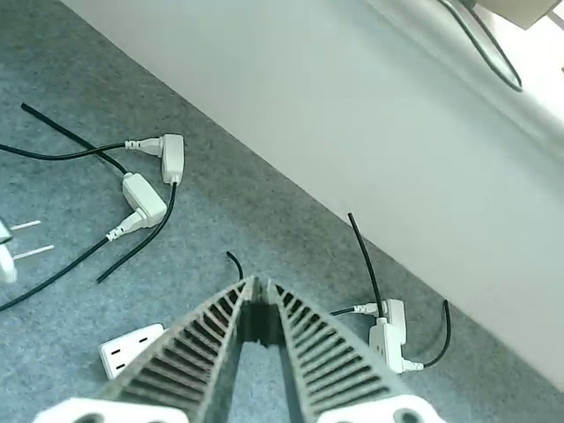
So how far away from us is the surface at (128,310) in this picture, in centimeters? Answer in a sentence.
The surface at (128,310) sits 35.7 cm from the camera.
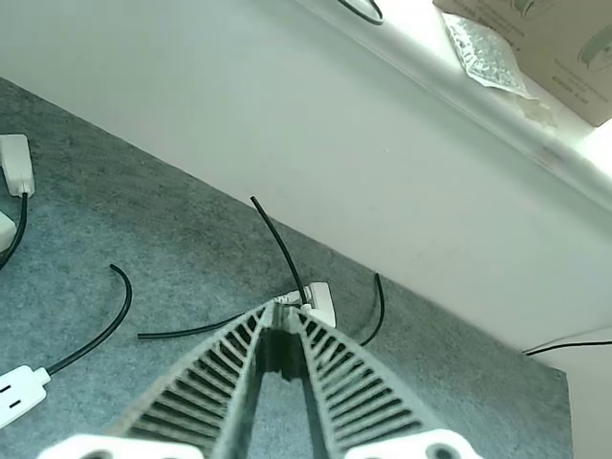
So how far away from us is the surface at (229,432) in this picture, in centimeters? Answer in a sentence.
The surface at (229,432) sits 8.3 cm from the camera.
